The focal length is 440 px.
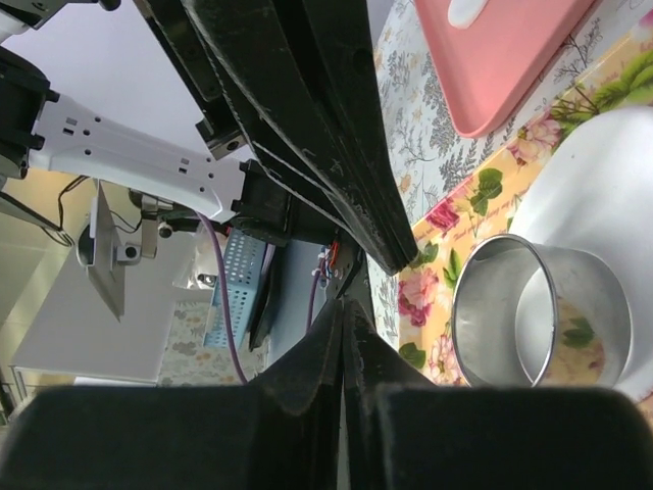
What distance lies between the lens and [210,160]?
488 mm

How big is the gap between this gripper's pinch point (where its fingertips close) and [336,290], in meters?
0.389

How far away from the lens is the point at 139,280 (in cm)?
250.5

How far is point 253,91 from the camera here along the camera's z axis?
0.449ft

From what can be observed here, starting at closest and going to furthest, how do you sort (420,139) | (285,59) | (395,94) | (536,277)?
(285,59) → (536,277) → (420,139) → (395,94)

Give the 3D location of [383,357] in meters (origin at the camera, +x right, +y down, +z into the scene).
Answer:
(0.012, 0.023, 0.089)

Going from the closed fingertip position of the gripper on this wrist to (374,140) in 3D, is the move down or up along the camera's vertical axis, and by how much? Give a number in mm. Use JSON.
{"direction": "up", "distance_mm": 57}

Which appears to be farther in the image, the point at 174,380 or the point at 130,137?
the point at 174,380

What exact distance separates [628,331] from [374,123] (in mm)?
120

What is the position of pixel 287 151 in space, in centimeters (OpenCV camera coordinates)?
(-1.6, -3.8, 18.0)

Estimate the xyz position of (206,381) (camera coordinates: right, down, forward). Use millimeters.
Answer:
(-613, 700, 2281)

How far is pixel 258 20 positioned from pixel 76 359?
2.455 meters

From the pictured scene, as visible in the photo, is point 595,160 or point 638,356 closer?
point 638,356

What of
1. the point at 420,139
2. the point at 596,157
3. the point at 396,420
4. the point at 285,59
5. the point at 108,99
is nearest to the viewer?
the point at 396,420

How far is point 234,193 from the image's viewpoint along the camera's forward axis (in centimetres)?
49.4

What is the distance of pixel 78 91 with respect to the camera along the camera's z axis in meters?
0.733

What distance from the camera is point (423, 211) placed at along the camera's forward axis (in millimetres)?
365

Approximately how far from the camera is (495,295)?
21.4cm

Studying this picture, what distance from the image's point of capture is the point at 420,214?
1.213 ft

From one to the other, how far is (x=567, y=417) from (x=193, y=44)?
0.472 ft

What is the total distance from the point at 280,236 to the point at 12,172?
26.5 centimetres

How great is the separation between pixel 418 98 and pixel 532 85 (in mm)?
174

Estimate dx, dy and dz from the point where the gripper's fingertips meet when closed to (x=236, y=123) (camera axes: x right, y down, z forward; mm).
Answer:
(-45, -73, 45)

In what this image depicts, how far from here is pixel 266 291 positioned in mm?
933

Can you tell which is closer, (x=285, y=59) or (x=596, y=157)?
(x=285, y=59)

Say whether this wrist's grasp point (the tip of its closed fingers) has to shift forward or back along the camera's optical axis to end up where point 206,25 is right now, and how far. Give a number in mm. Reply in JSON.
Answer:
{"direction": "back", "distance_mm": 28}
